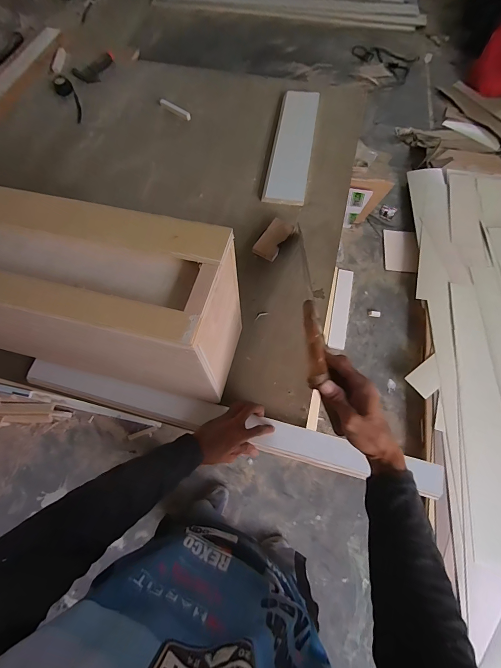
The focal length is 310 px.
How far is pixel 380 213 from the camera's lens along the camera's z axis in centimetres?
183.5

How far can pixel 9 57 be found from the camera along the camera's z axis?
1.031 metres

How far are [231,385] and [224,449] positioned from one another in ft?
0.413

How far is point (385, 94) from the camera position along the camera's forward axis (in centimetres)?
211.5

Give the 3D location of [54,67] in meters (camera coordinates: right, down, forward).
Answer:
(-0.668, -0.911, 1.068)

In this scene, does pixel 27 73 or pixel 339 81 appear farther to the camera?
pixel 339 81

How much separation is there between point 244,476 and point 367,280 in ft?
3.787

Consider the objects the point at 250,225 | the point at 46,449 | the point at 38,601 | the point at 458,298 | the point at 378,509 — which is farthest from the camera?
the point at 458,298

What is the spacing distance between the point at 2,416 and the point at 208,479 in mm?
943

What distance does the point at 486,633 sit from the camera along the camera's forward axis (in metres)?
1.071

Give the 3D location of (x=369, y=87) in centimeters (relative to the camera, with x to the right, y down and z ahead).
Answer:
(82.3, -169.7, 215.6)

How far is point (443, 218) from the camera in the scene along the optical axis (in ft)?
5.583

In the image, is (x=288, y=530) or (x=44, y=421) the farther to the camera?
(x=44, y=421)

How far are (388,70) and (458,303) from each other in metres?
1.771

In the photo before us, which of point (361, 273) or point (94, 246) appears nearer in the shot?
point (94, 246)

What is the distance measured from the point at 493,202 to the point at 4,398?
104.90 inches

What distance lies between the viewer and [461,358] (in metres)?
1.428

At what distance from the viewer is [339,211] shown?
85.1cm

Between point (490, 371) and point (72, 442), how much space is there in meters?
1.881

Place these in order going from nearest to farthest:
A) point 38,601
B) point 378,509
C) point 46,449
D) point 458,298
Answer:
point 38,601 → point 378,509 → point 46,449 → point 458,298

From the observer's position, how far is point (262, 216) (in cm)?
84.6

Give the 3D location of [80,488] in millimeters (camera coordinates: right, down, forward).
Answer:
(-220, 201, 405)

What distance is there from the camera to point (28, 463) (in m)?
1.359
